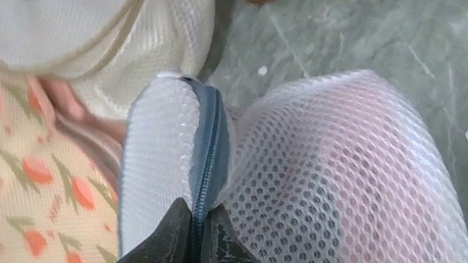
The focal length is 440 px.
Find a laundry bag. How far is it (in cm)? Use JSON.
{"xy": [317, 164], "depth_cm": 16.3}
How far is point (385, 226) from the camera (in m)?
0.155
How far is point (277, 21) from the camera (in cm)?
34.9
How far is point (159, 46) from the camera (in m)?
0.322
